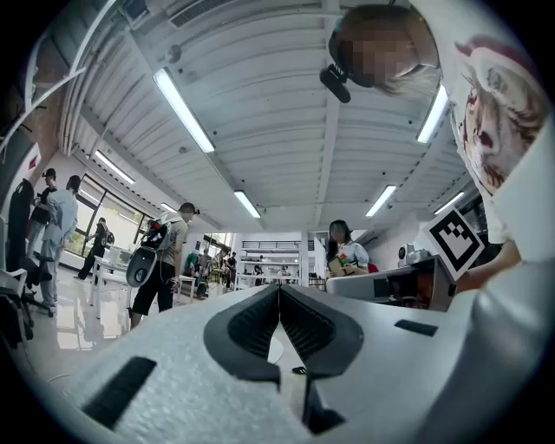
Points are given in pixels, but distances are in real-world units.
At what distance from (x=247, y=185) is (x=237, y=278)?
9.268ft

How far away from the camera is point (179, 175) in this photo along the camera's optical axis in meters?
2.54

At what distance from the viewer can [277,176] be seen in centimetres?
261.2

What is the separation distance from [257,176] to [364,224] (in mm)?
3882

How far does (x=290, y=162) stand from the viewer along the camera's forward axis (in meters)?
2.27

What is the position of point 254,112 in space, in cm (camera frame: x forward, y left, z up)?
(146.1, 31.0, 147.2)

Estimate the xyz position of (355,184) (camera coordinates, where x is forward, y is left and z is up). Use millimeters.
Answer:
(2643, -1772, 825)

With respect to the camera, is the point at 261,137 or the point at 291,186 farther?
the point at 291,186

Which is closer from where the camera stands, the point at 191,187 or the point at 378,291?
the point at 378,291

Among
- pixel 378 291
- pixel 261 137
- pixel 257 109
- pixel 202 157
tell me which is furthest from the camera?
pixel 202 157

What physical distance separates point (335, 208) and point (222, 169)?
119.20 inches

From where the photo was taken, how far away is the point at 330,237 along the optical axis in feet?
4.69

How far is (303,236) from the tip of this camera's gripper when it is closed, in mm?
4347

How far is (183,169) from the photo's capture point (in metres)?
2.38

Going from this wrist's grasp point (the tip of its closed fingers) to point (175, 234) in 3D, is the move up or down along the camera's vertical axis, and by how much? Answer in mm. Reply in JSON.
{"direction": "down", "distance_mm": 113}

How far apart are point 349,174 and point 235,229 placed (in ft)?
13.86

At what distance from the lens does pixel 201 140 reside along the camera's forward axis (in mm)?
1427

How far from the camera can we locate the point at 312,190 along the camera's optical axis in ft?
9.77

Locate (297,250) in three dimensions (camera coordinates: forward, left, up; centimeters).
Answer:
(399.8, -61.0, -92.2)

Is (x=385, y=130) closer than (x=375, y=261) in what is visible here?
Yes

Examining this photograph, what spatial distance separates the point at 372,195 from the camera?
9.621ft

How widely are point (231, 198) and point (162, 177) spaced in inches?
74.15

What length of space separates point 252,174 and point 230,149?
69.8 cm

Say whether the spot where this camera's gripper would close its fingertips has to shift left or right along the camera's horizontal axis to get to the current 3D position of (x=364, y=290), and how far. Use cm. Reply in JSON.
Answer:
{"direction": "right", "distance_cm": 8.7}

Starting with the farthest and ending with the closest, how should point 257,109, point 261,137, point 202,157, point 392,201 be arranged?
1. point 392,201
2. point 202,157
3. point 261,137
4. point 257,109

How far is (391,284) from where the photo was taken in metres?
0.10

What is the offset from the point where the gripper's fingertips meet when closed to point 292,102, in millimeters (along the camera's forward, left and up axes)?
(1223, -187, 1566)
